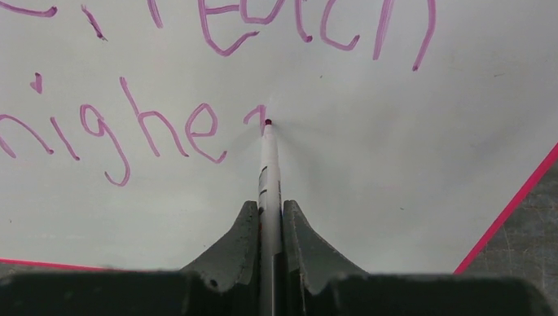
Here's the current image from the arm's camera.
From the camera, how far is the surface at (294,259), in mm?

Maybe 87mm.

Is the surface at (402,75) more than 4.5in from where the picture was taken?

Yes.

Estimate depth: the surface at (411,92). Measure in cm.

Around 16.9cm.

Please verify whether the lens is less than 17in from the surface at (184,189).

Yes.

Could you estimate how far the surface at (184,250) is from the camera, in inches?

Its depth is about 11.0in.

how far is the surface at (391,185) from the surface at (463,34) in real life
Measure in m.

I'd say 0.094m.

